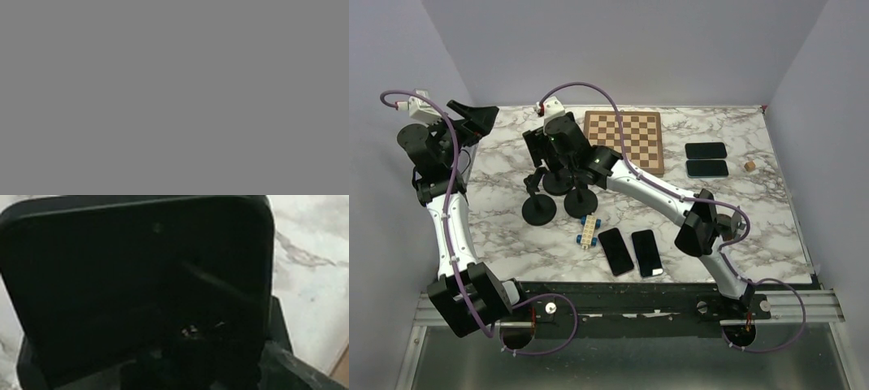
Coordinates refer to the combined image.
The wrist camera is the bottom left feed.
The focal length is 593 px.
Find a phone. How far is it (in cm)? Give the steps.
Pixel: (139, 314)
Opposite edges: (18, 361), (269, 332)
Size in pixels = √((269 - 18)² + (361 - 332)²) = 253 px
True size ≈ 7.7 cm
Distance = focal length · true size / size in pixels = 593 · 7.7 / 253 = 18.0 cm
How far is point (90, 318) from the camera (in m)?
0.169
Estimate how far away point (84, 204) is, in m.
0.142
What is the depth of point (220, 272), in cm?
15.5
